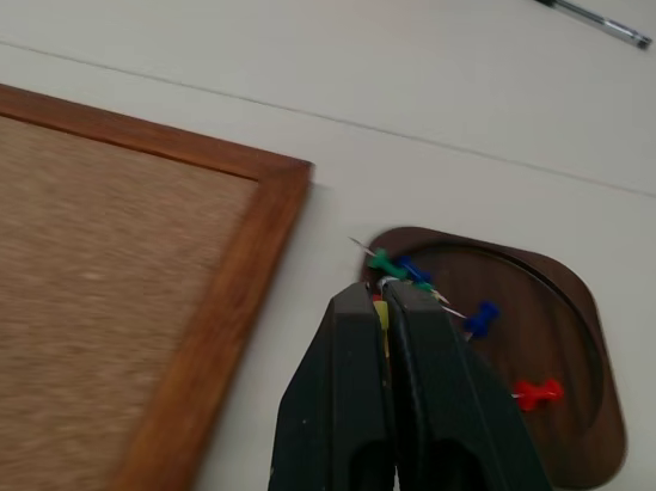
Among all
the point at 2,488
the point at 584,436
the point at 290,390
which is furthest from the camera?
the point at 584,436

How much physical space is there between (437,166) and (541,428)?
0.131m

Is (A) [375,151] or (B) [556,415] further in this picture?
(A) [375,151]

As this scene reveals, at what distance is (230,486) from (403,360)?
0.076 meters

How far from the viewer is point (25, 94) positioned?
0.200m

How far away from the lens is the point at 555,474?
0.421 ft

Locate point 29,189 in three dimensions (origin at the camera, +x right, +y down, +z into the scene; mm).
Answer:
(-109, -20, 169)

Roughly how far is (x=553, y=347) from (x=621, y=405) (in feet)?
0.103

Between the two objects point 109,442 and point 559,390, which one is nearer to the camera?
point 109,442

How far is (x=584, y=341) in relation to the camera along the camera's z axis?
161 millimetres

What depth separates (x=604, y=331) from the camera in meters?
0.177

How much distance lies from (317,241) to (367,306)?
10.3 centimetres

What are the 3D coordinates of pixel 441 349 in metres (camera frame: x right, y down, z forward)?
(0.017, 0.016, 0.071)

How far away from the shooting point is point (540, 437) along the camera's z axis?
0.437 feet

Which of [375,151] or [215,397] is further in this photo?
[375,151]

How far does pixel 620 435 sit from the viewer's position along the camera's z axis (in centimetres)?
14.4

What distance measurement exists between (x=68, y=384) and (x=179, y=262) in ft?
0.163

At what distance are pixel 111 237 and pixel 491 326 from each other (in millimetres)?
134

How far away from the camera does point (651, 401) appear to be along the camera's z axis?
6.25 inches

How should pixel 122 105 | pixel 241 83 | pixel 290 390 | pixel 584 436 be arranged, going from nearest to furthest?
pixel 290 390 < pixel 584 436 < pixel 122 105 < pixel 241 83

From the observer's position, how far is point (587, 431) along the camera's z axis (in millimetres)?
139

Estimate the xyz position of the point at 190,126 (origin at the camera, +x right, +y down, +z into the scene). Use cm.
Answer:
(-6.5, -5.6, 22.0)

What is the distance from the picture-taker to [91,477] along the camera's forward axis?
0.111 m
